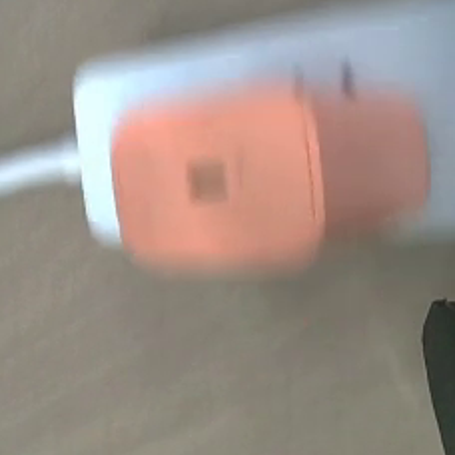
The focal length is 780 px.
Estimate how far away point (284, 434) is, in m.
0.210
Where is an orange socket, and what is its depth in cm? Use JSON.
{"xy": [236, 180], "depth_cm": 12.2}
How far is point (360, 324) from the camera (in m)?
0.192
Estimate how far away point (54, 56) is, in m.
0.244
